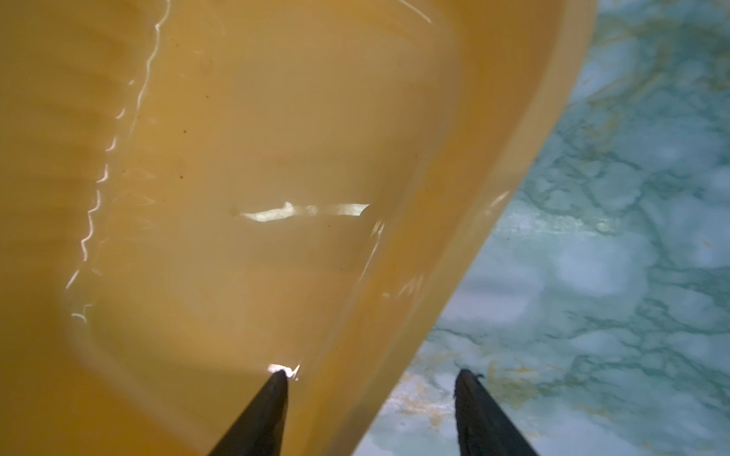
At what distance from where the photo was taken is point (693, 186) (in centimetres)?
10.5

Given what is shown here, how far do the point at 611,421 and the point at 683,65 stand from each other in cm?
13.2

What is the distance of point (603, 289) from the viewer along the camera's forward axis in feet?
0.379

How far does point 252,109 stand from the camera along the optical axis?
12.3cm

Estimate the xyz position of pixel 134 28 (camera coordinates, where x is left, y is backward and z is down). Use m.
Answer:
(0.095, -0.120, -0.077)

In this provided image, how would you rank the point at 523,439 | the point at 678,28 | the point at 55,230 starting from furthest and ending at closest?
the point at 55,230, the point at 678,28, the point at 523,439

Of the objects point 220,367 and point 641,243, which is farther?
point 220,367

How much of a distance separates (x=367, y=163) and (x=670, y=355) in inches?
5.47

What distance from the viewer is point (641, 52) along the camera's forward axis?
102 millimetres

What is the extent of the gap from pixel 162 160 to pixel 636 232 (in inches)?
7.86

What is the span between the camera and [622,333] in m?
0.117

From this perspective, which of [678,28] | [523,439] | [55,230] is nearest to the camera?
[523,439]

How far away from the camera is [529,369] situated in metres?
0.126

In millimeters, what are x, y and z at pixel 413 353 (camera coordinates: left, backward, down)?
(-21, -128, 51)

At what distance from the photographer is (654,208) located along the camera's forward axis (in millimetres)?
108

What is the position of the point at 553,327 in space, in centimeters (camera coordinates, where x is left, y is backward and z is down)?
(-7.7, -12.1, 3.8)

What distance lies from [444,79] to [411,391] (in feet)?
0.415

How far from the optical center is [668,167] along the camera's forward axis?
0.347 feet

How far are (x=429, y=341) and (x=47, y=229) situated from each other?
0.177m

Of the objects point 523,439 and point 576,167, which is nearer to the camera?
point 523,439

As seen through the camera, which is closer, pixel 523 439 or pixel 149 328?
pixel 523 439

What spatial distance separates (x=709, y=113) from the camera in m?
0.101

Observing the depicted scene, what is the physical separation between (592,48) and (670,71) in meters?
0.028
